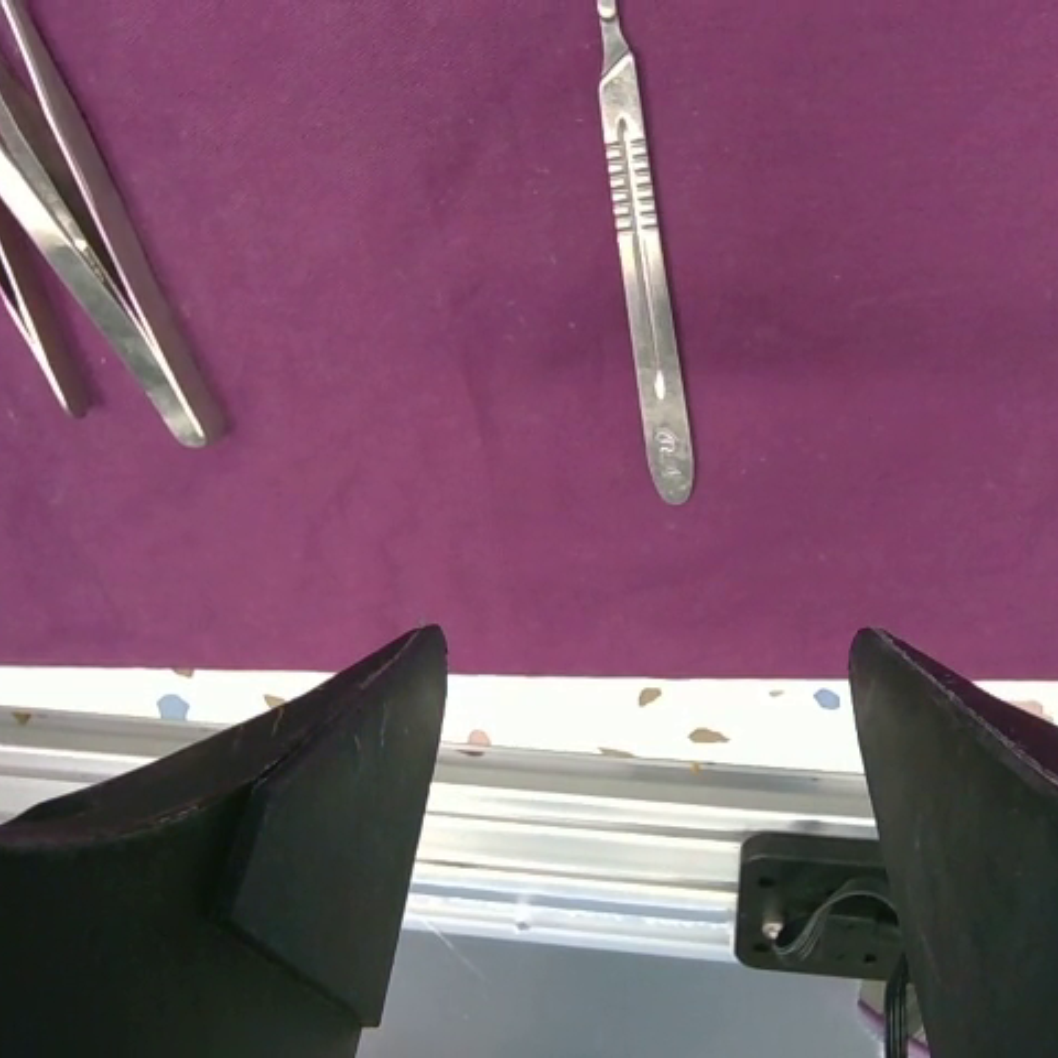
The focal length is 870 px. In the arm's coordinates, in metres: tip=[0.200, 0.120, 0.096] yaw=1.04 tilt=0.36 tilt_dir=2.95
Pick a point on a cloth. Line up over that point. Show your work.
Cloth: pixel (968, 230)
Going straight down, the gripper lands at: (691, 440)
Offset right in the picture ≈ 0.060 m
Offset up in the picture ≈ 0.055 m
Picture right, in the arm's axes = (cos(yaw), sin(yaw)) = (cos(1.04), sin(1.04)) = (0.506, 0.862)
Picture up, in the arm's axes = (-sin(yaw), cos(yaw)) = (-0.862, 0.506)
Move = offset right × picture right + offset up × picture up = 0.060 × (0.506, 0.862) + 0.055 × (-0.862, 0.506) = (-0.017, 0.080) m
New position = tip + move = (0.200, 0.120) + (-0.017, 0.080) = (0.183, 0.200) m
Distance to move = √((-0.017)² + 0.080²) = 0.082 m
Lined up before moving (within 0.02 m)? 0.082 ≥ 0.02, so no
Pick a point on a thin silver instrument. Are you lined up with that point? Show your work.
Thin silver instrument: pixel (47, 175)
Going straight down, the gripper lands at: (691, 440)
Offset right in the picture ≈ -0.151 m
Offset up in the picture ≈ 0.063 m
Picture right, in the arm's axes = (cos(yaw), sin(yaw)) = (cos(1.04), sin(1.04)) = (0.506, 0.862)
Picture up, in the arm's axes = (-sin(yaw), cos(yaw)) = (-0.862, 0.506)
Move = offset right × picture right + offset up × picture up = -0.151 × (0.506, 0.862) + 0.063 × (-0.862, 0.506) = (-0.131, -0.098) m
New position = tip + move = (0.200, 0.120) + (-0.131, -0.098) = (0.069, 0.022) m
Distance to move = √((-0.131)² + (-0.098)²) = 0.164 m
Lined up (within 0.02 m)? 0.164 ≥ 0.02, so no
